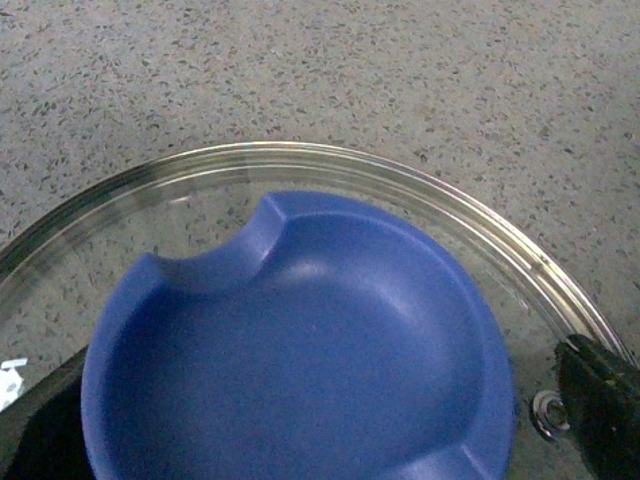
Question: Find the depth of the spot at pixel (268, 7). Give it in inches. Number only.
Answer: 8.5

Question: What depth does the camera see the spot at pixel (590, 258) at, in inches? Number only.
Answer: 6.3

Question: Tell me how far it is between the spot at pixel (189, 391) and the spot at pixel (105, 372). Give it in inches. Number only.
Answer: 0.5

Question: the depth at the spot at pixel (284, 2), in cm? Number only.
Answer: 21.9

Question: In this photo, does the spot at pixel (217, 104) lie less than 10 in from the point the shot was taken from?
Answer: Yes.

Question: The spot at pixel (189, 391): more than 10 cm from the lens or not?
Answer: No.

